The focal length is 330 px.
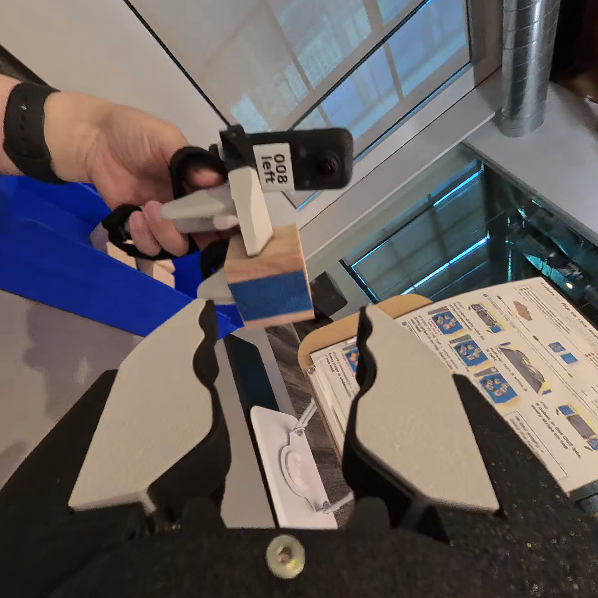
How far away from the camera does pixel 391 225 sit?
4.49 metres

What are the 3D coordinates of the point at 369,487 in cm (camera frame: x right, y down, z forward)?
(1.5, 4.1, 6.7)

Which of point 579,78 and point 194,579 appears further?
point 579,78

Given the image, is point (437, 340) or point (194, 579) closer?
point (194, 579)

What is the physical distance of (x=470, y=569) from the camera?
0.147 ft

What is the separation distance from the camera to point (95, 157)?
9.17 inches

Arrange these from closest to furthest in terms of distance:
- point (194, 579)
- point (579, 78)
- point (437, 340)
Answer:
point (194, 579) → point (437, 340) → point (579, 78)

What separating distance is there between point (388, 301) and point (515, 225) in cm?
449.0

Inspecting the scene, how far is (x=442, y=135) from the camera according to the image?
11.015ft

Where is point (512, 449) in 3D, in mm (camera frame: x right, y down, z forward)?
(46, 33, 69)

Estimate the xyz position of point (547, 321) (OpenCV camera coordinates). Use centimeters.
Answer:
(38.0, 4.0, 51.4)

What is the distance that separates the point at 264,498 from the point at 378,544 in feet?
1.50

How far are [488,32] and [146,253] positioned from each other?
13.054ft

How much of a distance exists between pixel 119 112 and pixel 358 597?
0.28m

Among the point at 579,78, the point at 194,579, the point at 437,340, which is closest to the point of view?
the point at 194,579

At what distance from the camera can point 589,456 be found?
1.230 feet

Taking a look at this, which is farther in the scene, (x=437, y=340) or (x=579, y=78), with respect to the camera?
(x=579, y=78)

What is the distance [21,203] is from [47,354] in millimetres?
213

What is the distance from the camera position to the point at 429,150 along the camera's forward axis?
3374 mm

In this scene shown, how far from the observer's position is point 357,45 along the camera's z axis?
2.83 metres

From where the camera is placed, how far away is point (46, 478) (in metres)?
0.06

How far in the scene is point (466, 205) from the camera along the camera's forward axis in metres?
4.75

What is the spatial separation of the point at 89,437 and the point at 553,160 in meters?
3.67
